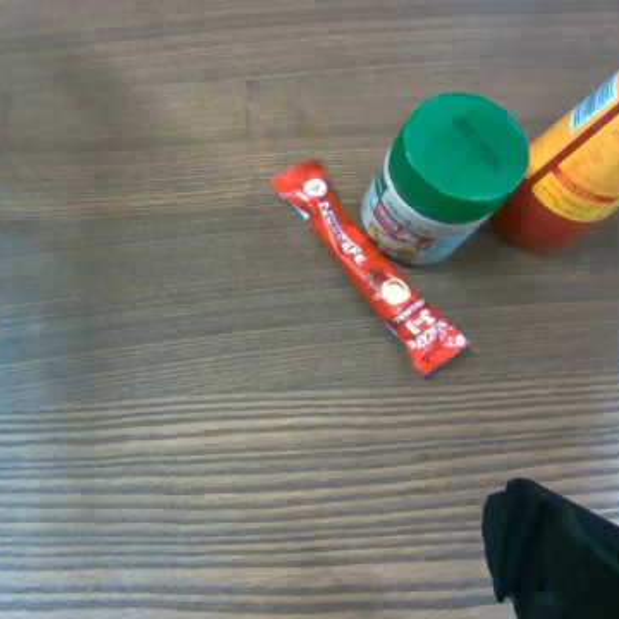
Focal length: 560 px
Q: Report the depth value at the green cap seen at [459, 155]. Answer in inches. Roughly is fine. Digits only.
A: 11
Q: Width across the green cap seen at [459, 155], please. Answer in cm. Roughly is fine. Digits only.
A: 6
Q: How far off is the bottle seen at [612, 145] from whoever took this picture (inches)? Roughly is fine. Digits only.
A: 11
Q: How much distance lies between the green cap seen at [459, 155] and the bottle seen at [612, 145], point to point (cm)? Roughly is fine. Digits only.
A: 7
